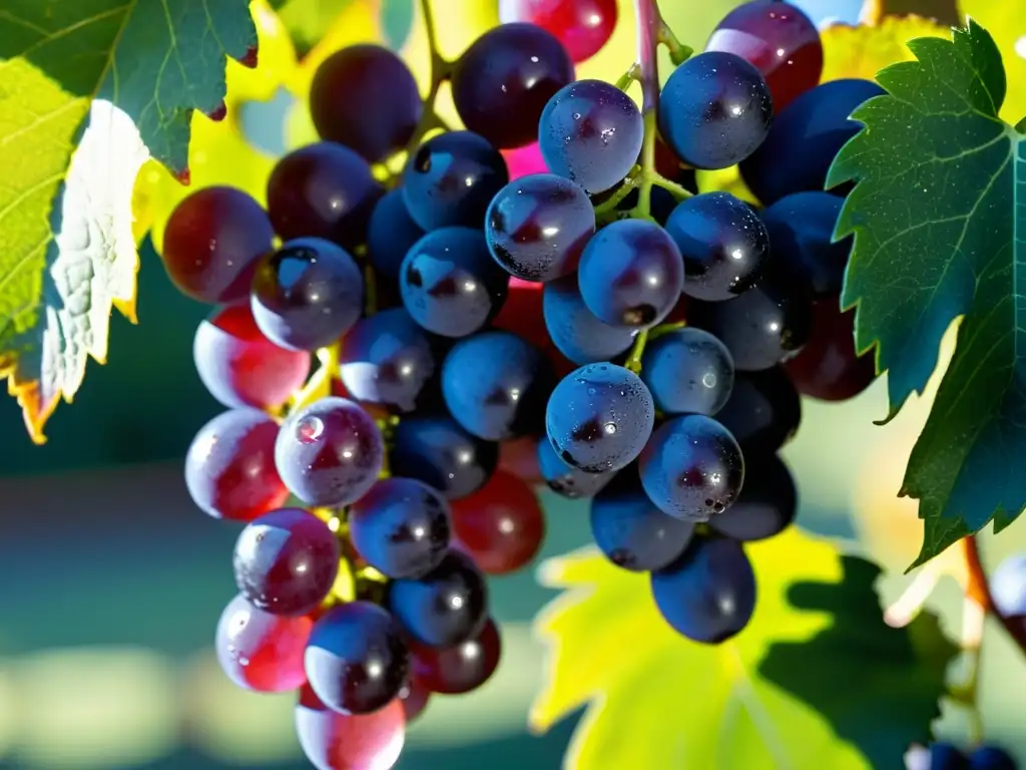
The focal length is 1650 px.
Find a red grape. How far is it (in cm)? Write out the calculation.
Location: (215, 244)
Edges: (193, 298), (237, 189)
Size in the image = √((237 − 193)² + (298 − 189)²) = 118 px
Real size ≈ 1.7 cm
Depth = focal length × real size ÷ size in the image = 1650 × 1.7 ÷ 118 = 23.8 cm
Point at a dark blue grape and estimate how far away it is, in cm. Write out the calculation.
Location: (807, 139)
Edges: (755, 196), (863, 80)
Size in the image = √((863 − 755)² + (196 − 80)²) = 158 px
Real size ≈ 2.1 cm
Depth = focal length × real size ÷ size in the image = 1650 × 2.1 ÷ 158 = 21.9 cm
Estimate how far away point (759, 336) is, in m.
0.22
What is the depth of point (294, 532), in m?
0.23
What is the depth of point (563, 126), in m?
0.20
